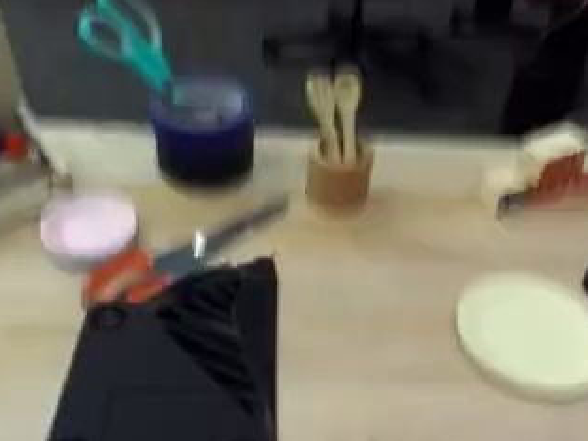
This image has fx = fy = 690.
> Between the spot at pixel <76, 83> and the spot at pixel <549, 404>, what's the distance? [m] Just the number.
2.30
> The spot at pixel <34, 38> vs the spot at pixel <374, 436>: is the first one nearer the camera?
no
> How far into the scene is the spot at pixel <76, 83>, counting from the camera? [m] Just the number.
2.48
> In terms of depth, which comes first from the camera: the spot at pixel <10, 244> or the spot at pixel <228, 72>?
spot at pixel <10, 244>
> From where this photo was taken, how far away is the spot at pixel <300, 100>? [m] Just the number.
2.48
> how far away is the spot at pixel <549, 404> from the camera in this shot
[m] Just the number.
0.49
